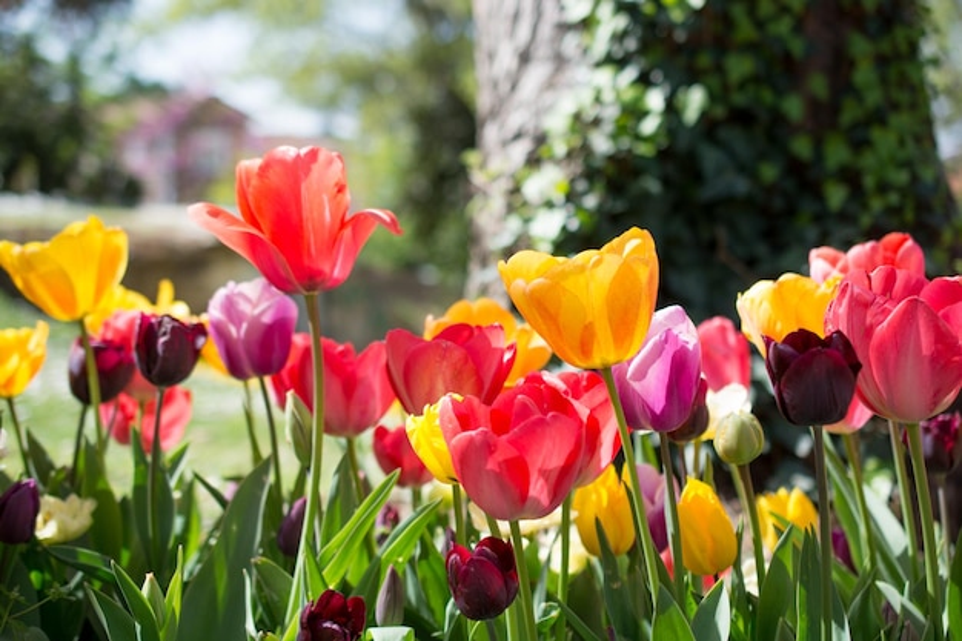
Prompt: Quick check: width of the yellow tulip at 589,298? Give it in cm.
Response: Best guess: 7.2 cm.

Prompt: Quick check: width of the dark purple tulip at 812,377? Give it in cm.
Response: Best guess: 4.8 cm.

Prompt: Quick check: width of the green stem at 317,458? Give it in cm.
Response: Best guess: 0.7 cm.

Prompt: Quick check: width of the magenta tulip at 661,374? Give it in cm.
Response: Best guess: 4.5 cm.

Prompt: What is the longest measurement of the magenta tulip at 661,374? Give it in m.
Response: It's about 0.065 m long.

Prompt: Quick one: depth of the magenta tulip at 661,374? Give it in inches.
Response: About 31.8 in.

